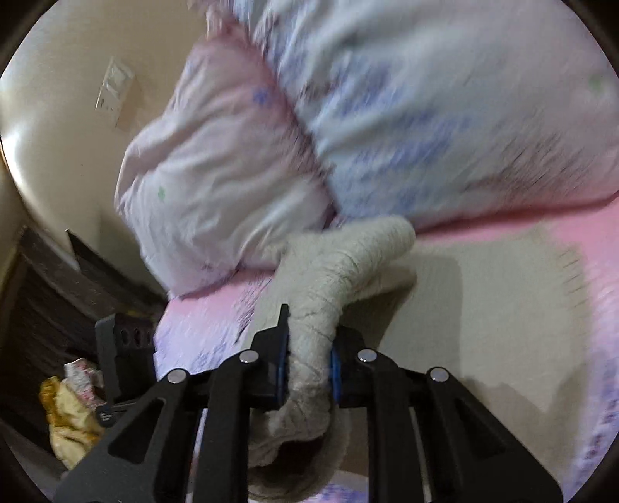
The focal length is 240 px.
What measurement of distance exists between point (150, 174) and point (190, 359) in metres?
0.340

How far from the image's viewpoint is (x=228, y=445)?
0.132 feet

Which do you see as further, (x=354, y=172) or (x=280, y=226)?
(x=280, y=226)

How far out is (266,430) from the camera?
0.069 meters

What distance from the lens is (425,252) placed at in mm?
213

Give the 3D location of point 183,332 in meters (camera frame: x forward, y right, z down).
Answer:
(0.465, -0.284, 0.180)

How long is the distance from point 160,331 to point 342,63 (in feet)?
2.402

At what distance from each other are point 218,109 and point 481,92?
0.850ft

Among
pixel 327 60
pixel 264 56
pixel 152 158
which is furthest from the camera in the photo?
pixel 152 158

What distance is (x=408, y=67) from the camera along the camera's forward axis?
12.6 cm

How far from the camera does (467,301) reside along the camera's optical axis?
0.161 meters

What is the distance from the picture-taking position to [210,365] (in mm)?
336

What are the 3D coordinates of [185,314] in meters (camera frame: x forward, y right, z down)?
(0.506, -0.295, 0.149)

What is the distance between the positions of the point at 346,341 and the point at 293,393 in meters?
0.028

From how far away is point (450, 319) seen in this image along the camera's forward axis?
16.3 centimetres

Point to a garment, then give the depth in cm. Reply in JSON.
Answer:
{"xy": [313, 341], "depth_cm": 8.6}

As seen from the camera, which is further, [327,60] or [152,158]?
[152,158]

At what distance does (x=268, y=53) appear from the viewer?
18.8 cm
